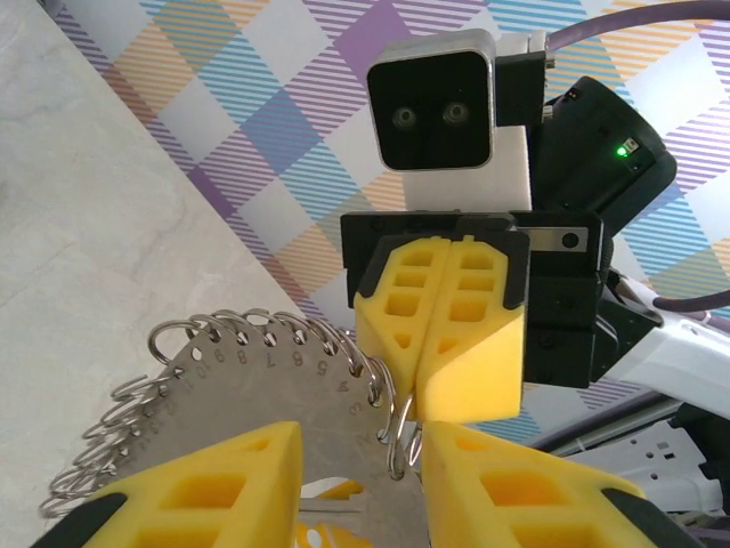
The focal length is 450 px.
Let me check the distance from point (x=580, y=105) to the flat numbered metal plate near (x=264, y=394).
approximately 19.9 cm

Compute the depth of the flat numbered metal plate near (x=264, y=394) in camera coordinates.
approximately 13.7 cm

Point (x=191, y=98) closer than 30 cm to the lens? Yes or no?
no

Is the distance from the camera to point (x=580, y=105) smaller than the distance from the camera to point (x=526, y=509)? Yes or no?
no

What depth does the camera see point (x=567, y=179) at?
approximately 22.1 cm

